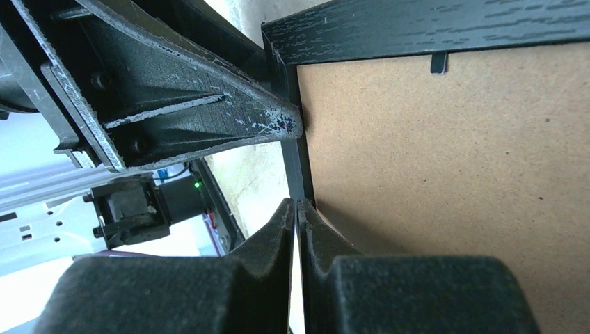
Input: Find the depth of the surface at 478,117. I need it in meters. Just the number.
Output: 0.072
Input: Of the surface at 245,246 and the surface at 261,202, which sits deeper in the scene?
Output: surface at 261,202
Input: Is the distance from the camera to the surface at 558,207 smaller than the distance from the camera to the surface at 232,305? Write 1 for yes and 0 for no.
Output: 0
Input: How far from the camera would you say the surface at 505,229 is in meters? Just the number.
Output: 0.074
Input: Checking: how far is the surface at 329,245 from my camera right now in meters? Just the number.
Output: 0.086
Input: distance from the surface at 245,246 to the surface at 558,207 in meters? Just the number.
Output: 0.075
